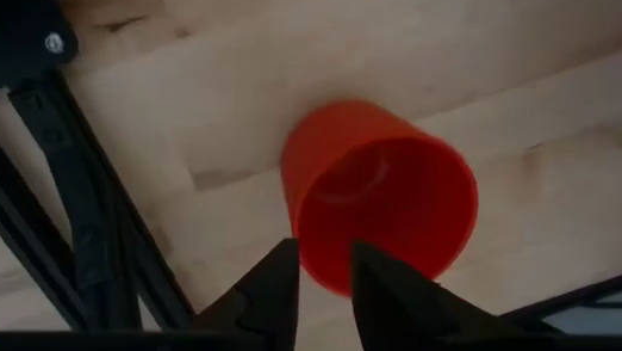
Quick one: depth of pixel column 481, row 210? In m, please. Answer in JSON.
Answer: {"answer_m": 0.298}
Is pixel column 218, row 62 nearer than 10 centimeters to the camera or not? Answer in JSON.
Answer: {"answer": false}
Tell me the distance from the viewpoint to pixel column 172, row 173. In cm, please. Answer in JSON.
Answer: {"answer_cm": 24.9}
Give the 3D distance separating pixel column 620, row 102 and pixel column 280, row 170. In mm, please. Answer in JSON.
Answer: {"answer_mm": 243}
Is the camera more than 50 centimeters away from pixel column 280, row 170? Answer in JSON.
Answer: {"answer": false}
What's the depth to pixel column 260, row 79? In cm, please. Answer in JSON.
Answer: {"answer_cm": 23.7}
